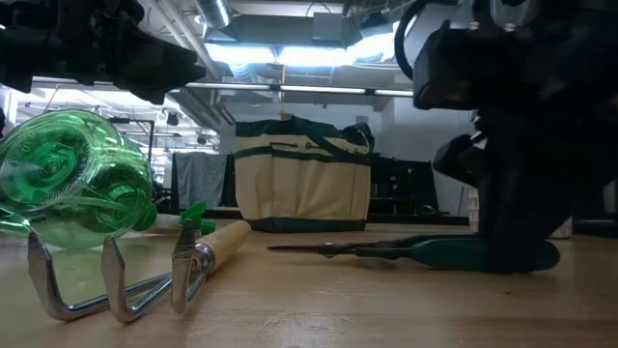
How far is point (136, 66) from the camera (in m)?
0.33
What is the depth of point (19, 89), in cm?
36.4
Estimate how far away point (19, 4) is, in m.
0.35
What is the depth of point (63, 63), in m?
0.34
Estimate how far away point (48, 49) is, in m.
0.34
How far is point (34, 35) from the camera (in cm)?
33.9
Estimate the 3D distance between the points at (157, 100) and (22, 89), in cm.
14.2
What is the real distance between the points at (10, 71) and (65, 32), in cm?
13.8
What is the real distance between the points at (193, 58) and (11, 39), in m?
0.19
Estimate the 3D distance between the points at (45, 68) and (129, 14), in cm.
11.1
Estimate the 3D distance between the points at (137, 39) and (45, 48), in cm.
10.0
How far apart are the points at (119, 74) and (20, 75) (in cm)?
10.5
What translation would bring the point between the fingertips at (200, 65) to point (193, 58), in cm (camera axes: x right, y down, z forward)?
0.0, 0.0, -2.3
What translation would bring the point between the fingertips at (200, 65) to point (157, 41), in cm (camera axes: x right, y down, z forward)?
-3.4, -1.4, -3.5
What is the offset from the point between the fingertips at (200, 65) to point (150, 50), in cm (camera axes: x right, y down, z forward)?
-4.3, -0.4, -3.4
